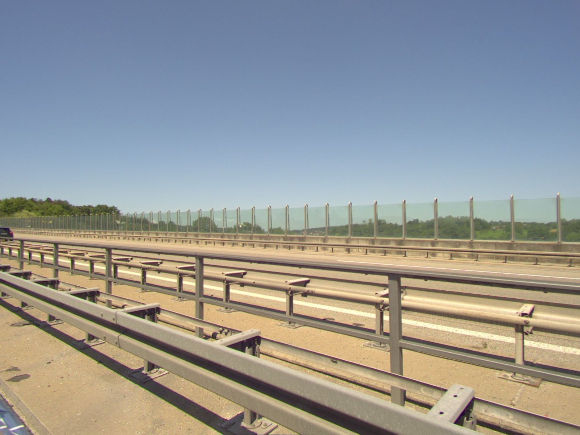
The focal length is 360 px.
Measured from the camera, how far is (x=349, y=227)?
26305mm

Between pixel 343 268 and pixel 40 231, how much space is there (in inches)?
3020

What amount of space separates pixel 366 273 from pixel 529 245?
37.6 feet

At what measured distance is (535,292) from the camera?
938 centimetres

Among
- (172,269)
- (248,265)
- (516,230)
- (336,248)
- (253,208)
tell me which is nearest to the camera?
(172,269)

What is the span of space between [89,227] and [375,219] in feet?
157

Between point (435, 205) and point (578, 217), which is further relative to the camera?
point (435, 205)

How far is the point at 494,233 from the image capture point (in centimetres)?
2070

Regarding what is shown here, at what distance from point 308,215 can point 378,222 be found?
6022 millimetres

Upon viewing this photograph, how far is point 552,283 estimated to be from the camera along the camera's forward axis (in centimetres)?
1165

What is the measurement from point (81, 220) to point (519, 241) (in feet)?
198

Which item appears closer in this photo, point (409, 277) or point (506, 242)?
point (409, 277)

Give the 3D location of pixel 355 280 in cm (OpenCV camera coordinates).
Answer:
(198, 188, 1118)

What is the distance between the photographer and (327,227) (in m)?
27.6

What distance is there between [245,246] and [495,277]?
23.0 m

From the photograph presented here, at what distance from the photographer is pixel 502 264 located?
18.7m

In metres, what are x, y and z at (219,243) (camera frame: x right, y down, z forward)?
(-6.98, 2.51, 35.28)

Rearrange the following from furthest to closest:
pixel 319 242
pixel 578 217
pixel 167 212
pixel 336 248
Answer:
pixel 167 212 → pixel 319 242 → pixel 336 248 → pixel 578 217

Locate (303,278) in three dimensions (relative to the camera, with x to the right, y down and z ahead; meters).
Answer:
(0.42, 1.88, 11.42)

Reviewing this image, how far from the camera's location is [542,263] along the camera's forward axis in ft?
62.8

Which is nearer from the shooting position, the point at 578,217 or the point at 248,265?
the point at 248,265

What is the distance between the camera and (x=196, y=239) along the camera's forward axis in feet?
117

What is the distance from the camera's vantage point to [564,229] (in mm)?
18820
